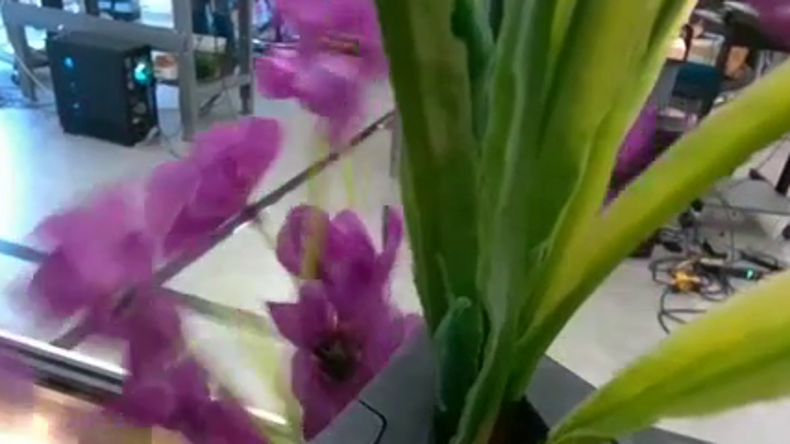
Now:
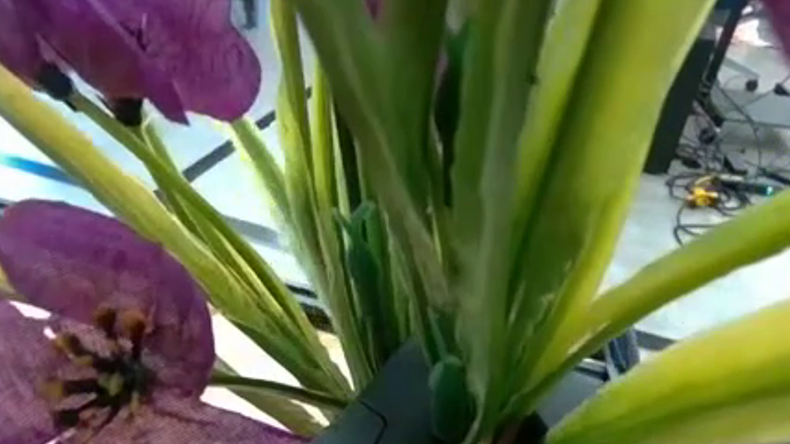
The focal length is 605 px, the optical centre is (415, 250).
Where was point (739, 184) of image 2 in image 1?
[719, 267]
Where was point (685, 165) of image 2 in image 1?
[667, 249]
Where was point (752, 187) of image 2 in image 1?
[732, 271]
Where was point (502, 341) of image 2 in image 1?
moved
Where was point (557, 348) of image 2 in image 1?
moved
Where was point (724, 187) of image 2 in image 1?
[705, 271]
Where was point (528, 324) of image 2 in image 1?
moved
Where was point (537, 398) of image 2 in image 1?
on the gripper
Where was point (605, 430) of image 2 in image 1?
on the gripper
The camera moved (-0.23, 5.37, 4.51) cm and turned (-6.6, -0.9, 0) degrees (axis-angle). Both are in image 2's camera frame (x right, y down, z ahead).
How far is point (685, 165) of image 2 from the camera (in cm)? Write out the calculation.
Match in image 1: (667, 249)
Lens distortion: small
Without the rotation = (667, 249) rotated by (6.6, 0.9, 0) degrees = (680, 179)
Shift in y = 179 - 165 = 14 px
Pixels from centre = 179 - 250 = -71 px
Depth = (focal length × move down - pixels from centre × move ahead) / shift = (605 × 5.37 - (-71) × 4.51) / 14 = (3248.85 - (-320.21)) / 14 = 3569.06 / 14 = 254.9 cm
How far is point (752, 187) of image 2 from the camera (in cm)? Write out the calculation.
Match in image 1: (732, 271)
Lens distortion: small
Without the rotation = (732, 271) rotated by (6.6, 0.9, 0) degrees = (745, 201)
Shift in y = 201 - 187 = 14 px
Pixels from centre = 201 - 250 = -49 px
Depth = (focal length × move down - pixels from centre × move ahead) / shift = (605 × 5.37 - (-49) × 4.51) / 14 = (3248.85 - (-220.99)) / 14 = 3469.84 / 14 = 247.8 cm
